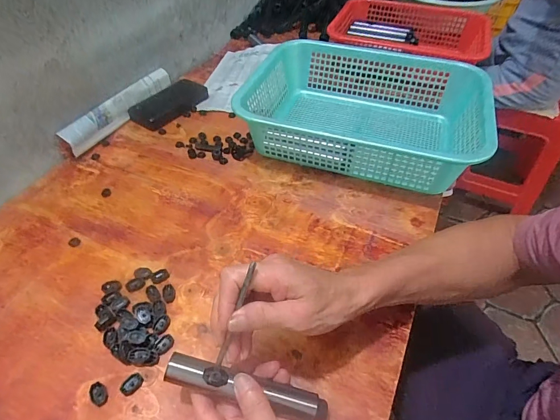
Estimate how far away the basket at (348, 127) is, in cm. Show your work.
Edges: (232, 96), (497, 141)
Physical size ≈ 47.5 cm
Size in pixels = sqrt((497 - 232)^2 + (141 - 96)^2) = 269 px
Focal length ≈ 340 px
Distance from the camera = focal length * physical size / size in pixels = 340 * 47.5 / 269 = 60.0 cm
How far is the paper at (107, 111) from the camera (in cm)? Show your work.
Edges: (66, 143), (169, 76)
Physical size ≈ 23.6 cm
Size in pixels = sqrt((169 - 66)^2 + (143 - 76)^2) = 123 px
Distance from the camera = focal length * physical size / size in pixels = 340 * 23.6 / 123 = 65.2 cm
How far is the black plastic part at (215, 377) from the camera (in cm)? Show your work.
Edges: (202, 376), (229, 376)
Physical size ≈ 2.4 cm
Size in pixels = 229 - 202 = 27 px
Distance from the camera = focal length * physical size / size in pixels = 340 * 2.4 / 27 = 30.2 cm
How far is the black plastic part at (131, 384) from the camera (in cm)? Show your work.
Edges: (122, 393), (141, 375)
Physical size ≈ 2.8 cm
Size in pixels = sqrt((141 - 122)^2 + (393 - 375)^2) = 26 px
Distance from the camera = focal length * physical size / size in pixels = 340 * 2.8 / 26 = 36.6 cm
